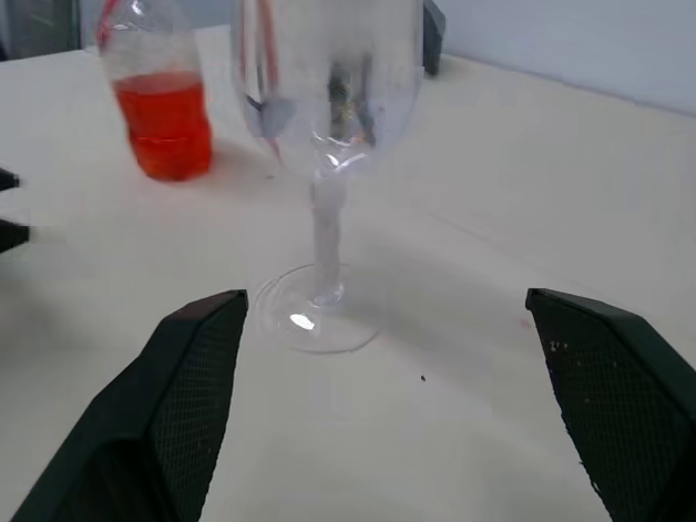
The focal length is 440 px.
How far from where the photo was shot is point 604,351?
0.074m

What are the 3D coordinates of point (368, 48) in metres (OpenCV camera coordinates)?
(0.007, -0.072, 0.147)

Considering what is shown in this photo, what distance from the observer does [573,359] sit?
83 millimetres

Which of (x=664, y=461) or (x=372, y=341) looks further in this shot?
(x=372, y=341)

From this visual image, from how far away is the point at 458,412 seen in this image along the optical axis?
192 mm

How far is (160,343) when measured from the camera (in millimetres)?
69

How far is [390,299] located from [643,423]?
0.188m

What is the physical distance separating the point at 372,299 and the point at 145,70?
227 mm

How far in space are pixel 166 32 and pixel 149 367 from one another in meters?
0.310

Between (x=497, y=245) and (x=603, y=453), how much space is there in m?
0.235

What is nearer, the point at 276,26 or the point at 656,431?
the point at 656,431

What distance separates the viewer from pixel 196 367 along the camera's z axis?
7.0cm

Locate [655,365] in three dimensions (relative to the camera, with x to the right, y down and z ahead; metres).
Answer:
(0.046, 0.016, 0.065)

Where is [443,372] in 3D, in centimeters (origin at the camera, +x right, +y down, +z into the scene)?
(4.7, 5.5, 21.3)

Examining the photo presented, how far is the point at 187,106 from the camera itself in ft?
1.067

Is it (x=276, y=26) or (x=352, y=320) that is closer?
(x=276, y=26)

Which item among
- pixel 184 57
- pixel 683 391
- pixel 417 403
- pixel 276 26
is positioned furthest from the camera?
pixel 184 57

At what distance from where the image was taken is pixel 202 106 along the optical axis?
13.33 inches

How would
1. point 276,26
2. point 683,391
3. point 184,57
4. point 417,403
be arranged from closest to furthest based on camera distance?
point 683,391 < point 276,26 < point 417,403 < point 184,57

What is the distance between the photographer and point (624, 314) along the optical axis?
0.250 feet

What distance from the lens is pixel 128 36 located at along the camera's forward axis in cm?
29.1
